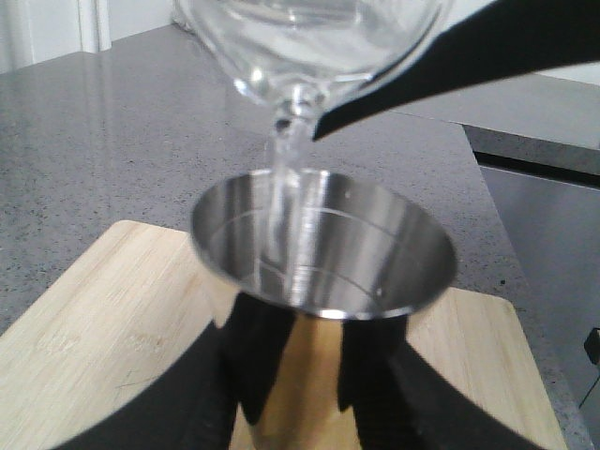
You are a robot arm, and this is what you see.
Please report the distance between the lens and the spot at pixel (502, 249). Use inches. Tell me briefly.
Relative to the camera, the spot at pixel (502, 249) sits at a depth of 15.9 in.

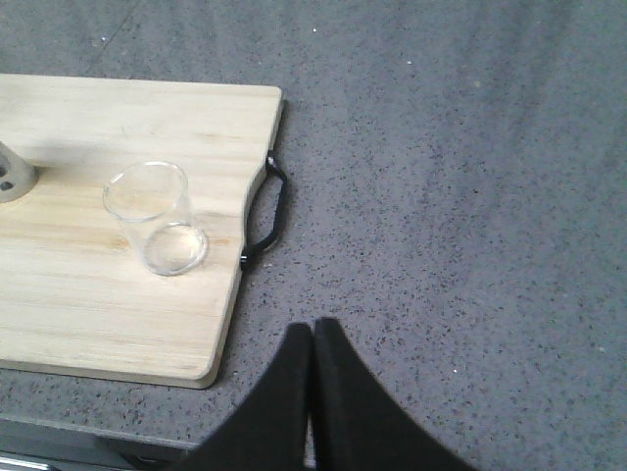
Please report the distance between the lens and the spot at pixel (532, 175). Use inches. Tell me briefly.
Relative to the camera, the spot at pixel (532, 175) sits at a depth of 15.2 in.

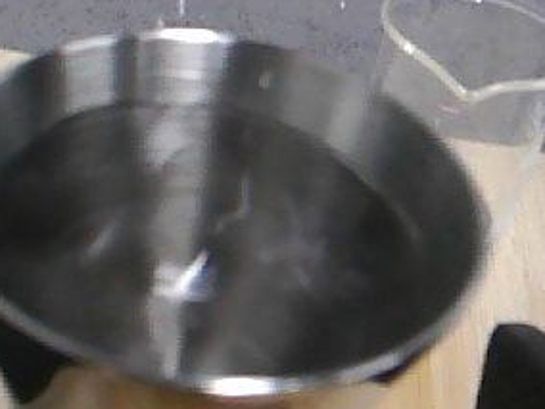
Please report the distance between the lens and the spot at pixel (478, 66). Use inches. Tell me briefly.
Relative to the camera, the spot at pixel (478, 66) sits at a depth of 9.9 in.

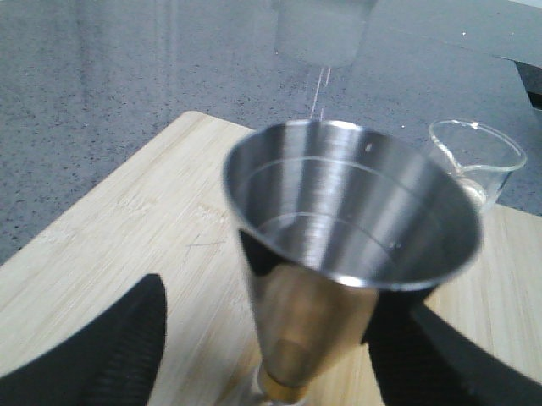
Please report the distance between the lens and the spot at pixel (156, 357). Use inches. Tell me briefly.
Relative to the camera, the spot at pixel (156, 357) sits at a depth of 4.0 in.

